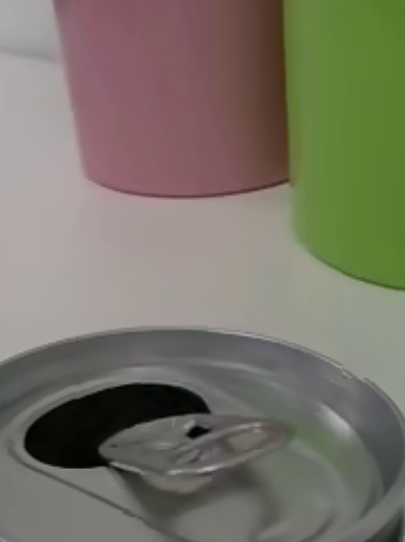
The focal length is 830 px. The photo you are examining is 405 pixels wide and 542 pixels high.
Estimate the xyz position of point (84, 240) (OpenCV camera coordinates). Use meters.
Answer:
(-0.057, -0.014, 0.404)

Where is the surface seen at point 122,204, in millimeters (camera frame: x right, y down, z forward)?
(-42, -34, 444)

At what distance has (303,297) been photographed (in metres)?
0.337

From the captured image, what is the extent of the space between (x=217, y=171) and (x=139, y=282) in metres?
0.101

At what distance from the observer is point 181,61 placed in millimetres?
413

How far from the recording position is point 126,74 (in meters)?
0.425

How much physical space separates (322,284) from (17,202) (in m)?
0.193

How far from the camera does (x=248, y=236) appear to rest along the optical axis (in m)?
0.396

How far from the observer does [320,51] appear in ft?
1.064

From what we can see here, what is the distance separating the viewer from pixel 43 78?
71.3cm

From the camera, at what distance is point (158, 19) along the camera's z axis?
40.5cm

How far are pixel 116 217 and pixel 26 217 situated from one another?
0.165 feet

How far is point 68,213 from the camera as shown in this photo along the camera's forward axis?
438 millimetres

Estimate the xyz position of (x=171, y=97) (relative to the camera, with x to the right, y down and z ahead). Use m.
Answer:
(-0.016, -0.084, 0.421)

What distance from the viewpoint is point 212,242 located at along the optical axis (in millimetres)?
391
